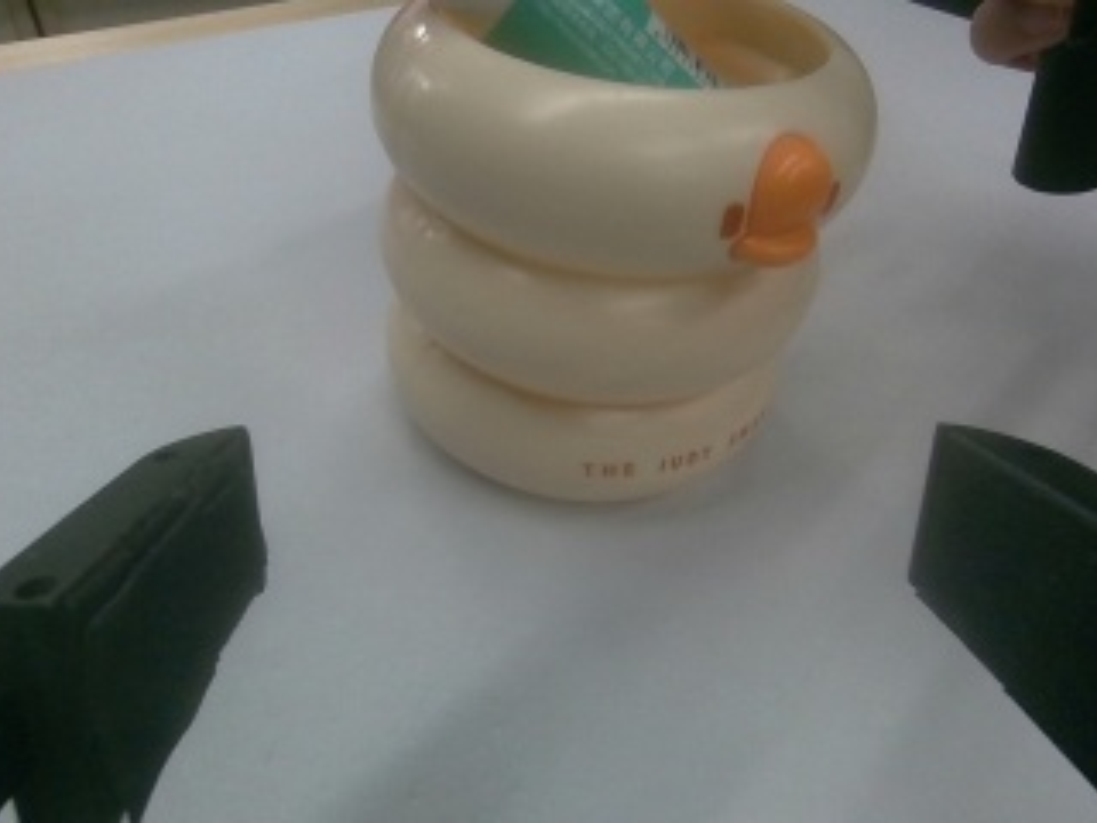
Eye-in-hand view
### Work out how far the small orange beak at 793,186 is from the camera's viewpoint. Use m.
0.119 m

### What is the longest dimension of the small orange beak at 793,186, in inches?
0.8 in

